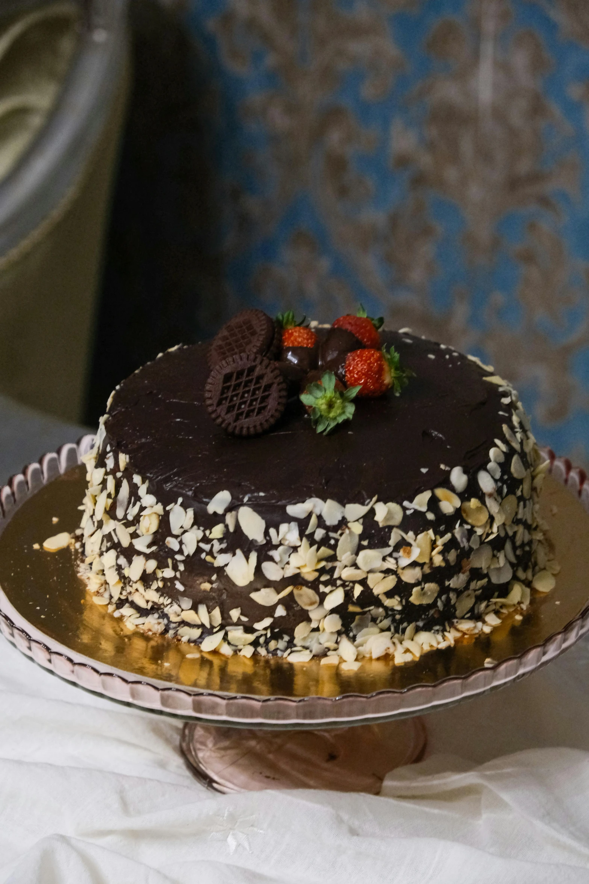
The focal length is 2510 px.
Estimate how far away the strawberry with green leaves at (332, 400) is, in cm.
129.9
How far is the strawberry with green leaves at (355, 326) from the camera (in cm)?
137.3
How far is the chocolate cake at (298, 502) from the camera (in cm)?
128.7
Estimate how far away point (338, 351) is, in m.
1.344
